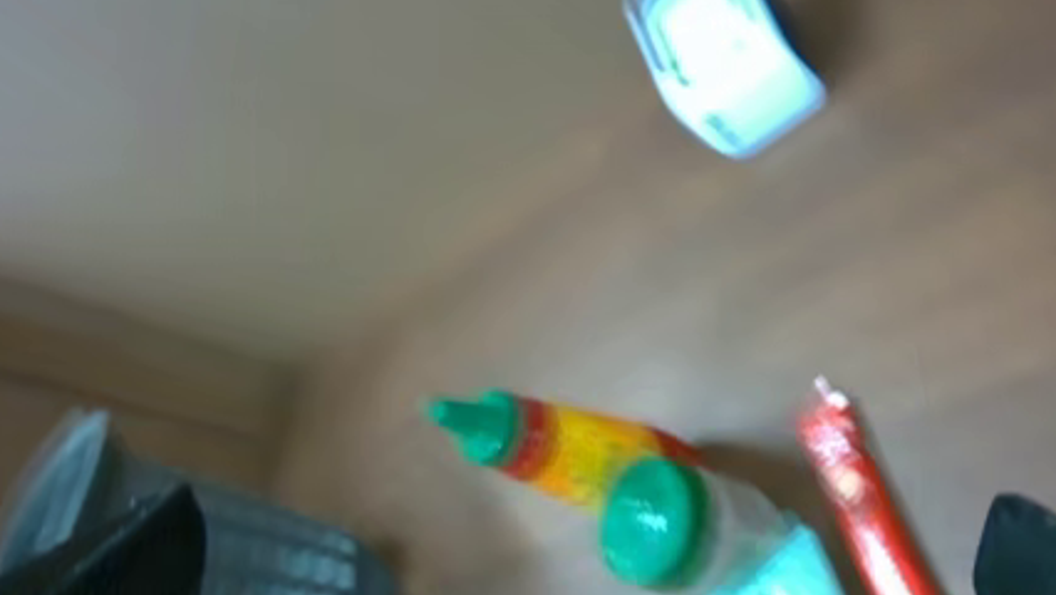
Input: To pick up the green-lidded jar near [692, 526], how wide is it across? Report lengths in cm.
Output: Approx. 5.9 cm.
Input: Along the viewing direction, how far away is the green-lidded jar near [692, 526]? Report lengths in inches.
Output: Approx. 15.3 in.
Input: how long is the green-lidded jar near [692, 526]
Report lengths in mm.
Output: Approx. 85 mm.
